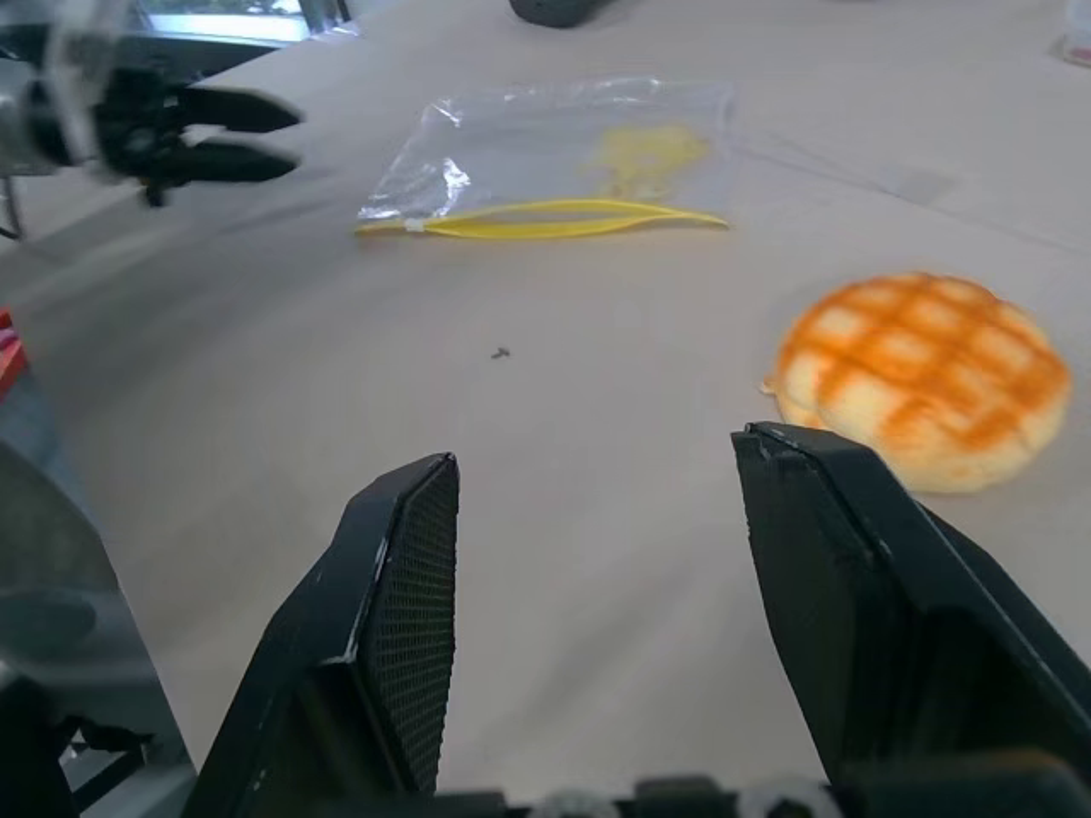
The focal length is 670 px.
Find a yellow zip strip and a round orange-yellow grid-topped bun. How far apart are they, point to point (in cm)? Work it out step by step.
Yellow zip strip: pixel (467, 225), depth ≈ 40.9 cm
Round orange-yellow grid-topped bun: pixel (914, 365), depth ≈ 23.2 cm
Gap in the image plane ≈ 19.9 cm
Depth gap = 40.9 - 23.2 = 17.7 cm
Distance = √(gap in the image plane² + depth gap²) = √(19.9² + 17.7²) = 26.6 cm
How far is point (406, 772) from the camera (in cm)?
6.6
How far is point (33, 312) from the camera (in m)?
0.423
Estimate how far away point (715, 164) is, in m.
0.410
